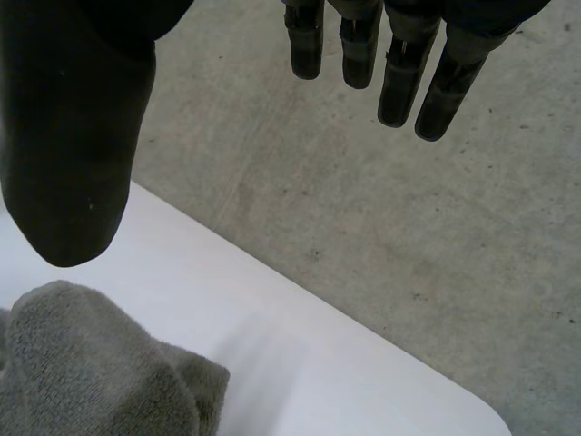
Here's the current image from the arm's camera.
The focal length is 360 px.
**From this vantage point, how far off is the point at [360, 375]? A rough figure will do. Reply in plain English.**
The depth is 54 centimeters.

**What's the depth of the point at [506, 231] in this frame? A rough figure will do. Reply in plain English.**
Roughly 61 centimeters from the viewpoint.

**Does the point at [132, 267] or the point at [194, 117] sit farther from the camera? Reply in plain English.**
The point at [194, 117], it's more distant.

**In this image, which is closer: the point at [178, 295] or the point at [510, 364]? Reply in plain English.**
Going with the point at [178, 295].

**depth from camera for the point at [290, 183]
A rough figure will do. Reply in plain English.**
That's 69 centimeters.

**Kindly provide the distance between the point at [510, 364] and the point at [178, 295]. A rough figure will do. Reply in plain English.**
Best guess: 59 centimeters.

